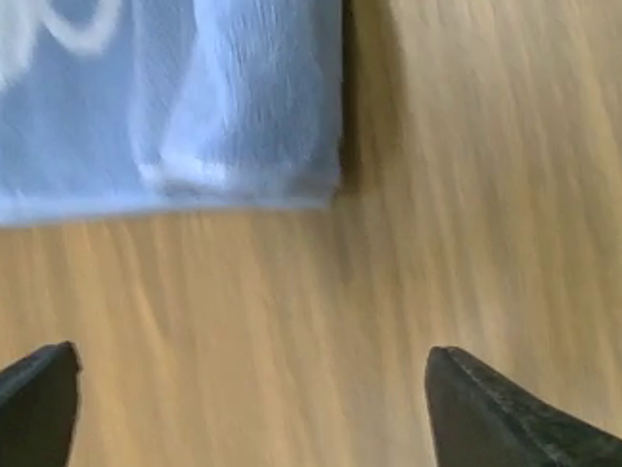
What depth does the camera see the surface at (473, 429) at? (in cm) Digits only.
12

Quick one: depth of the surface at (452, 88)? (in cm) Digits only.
21

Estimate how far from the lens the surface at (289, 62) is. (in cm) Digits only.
19

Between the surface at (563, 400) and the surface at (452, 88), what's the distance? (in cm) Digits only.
9

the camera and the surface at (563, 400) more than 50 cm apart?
No.

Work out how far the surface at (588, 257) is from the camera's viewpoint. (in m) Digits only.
0.20

